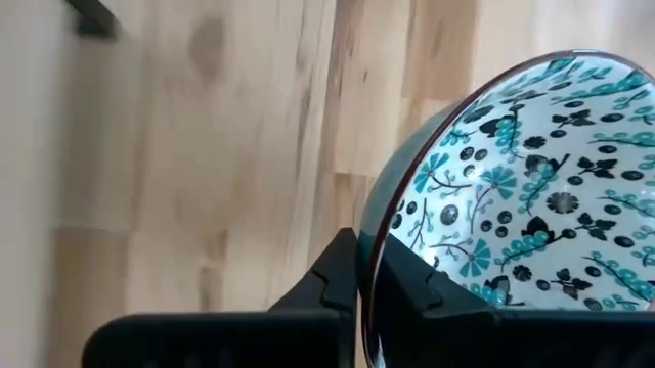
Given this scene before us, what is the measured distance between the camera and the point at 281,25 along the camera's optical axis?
18.5 centimetres

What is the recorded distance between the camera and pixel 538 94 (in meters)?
0.112

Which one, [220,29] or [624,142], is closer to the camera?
[624,142]

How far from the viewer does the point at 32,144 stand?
0.160 meters

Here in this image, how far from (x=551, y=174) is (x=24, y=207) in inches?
9.46

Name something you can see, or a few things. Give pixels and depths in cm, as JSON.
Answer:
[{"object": "patterned mini bowl", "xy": [522, 194], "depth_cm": 13.6}]

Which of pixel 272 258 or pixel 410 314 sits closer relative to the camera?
pixel 410 314

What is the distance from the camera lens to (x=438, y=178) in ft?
0.419

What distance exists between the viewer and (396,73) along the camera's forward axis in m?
0.200

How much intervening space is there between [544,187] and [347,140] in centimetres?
10.3

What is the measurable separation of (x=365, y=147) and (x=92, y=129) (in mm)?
145

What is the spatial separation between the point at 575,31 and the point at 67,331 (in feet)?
1.181

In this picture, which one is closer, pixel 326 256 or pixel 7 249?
pixel 326 256

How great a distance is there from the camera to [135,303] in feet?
0.564

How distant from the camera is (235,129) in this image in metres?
0.181

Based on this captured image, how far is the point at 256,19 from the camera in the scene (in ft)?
0.596

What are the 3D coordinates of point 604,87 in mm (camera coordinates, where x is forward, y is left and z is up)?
(104, -86, 31)

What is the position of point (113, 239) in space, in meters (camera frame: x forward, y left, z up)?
(0.169, 0.113, -0.028)
